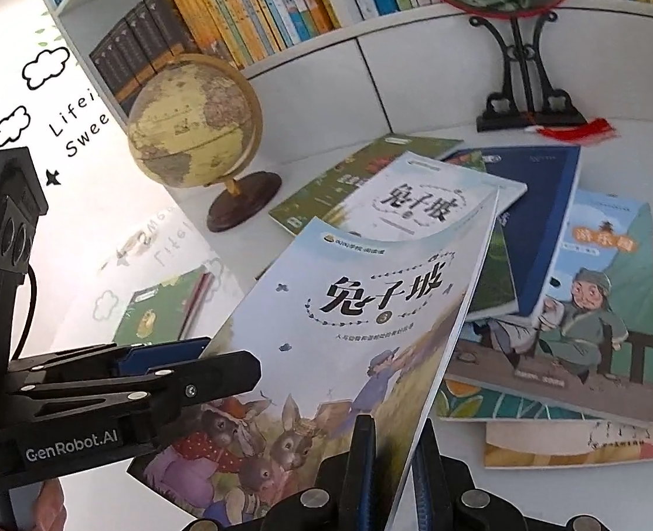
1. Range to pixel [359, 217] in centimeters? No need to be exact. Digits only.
35
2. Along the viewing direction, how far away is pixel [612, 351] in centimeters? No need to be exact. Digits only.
17
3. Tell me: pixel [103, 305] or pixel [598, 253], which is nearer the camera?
pixel [598, 253]
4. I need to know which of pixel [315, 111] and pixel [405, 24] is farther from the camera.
pixel [315, 111]
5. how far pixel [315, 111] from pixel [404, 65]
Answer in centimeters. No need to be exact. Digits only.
15
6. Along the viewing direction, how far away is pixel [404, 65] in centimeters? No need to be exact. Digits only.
44
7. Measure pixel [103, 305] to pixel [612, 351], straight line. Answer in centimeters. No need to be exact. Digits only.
74
